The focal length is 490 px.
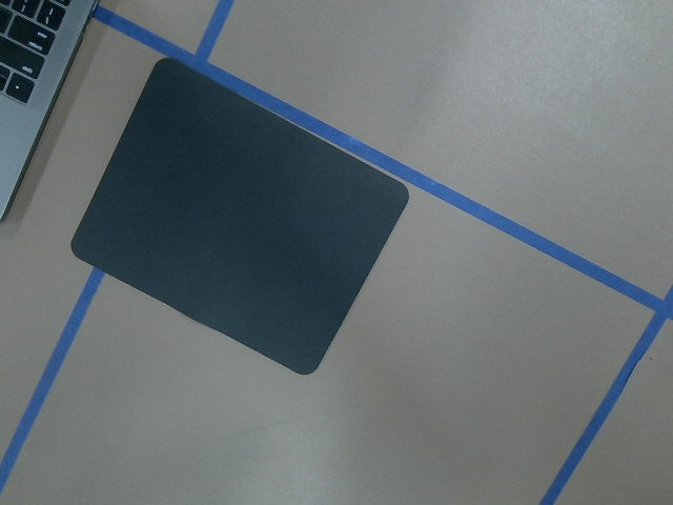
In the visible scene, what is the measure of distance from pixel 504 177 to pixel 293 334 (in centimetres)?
19.7

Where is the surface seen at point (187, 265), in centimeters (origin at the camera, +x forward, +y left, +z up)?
(36.9, 11.3, -1.1)

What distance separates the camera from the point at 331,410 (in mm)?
380

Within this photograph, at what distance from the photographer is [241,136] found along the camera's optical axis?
358 millimetres

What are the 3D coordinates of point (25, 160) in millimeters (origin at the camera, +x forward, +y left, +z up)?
(355, 229, 66)

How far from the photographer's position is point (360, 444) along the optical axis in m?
0.382

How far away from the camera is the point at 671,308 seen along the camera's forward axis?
1.207ft

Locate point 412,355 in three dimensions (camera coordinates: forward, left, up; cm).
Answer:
(37.4, -5.8, -8.0)

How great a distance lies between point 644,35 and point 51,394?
1.712 feet

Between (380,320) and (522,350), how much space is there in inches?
4.40

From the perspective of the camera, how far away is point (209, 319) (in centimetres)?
37.3

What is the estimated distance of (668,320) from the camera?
369 millimetres

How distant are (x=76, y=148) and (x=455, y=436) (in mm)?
363

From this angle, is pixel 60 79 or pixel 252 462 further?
pixel 252 462

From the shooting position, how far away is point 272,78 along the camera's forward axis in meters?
0.353

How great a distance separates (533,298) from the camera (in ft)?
1.208

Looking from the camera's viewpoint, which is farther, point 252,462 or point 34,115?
point 252,462

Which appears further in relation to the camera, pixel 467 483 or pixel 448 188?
pixel 467 483

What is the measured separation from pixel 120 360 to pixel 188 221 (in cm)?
12.2

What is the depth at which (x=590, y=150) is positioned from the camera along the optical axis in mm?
356

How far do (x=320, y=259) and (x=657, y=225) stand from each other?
0.832ft
